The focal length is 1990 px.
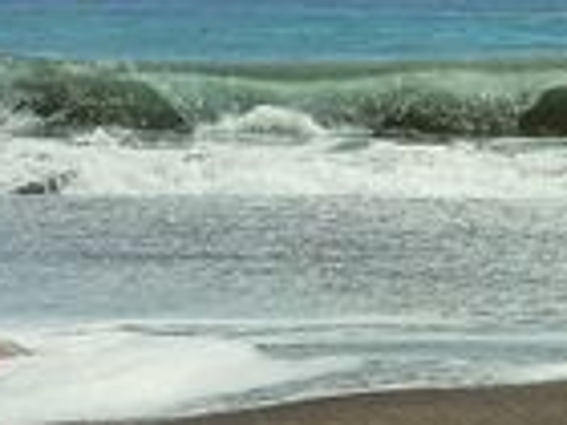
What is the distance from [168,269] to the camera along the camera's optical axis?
352 inches

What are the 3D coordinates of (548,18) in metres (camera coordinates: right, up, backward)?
(7.45, 5.50, -55.85)

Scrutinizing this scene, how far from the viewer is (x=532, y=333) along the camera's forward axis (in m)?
6.81

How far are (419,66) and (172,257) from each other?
12938mm

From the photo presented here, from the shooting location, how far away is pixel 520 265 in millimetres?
8840

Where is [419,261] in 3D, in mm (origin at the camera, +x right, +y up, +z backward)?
(614, -219, -9033)

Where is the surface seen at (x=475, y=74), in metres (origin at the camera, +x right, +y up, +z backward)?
(2.01, 1.45, -20.86)

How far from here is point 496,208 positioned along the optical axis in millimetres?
11719

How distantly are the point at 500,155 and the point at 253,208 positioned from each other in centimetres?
379

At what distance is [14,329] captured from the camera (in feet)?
23.6

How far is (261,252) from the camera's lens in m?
9.43

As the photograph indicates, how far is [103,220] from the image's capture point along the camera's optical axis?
11.3m

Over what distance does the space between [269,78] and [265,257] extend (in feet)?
39.9

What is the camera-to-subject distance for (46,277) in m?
8.80

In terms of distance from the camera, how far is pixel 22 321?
7436 mm

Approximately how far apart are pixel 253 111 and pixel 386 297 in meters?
11.8
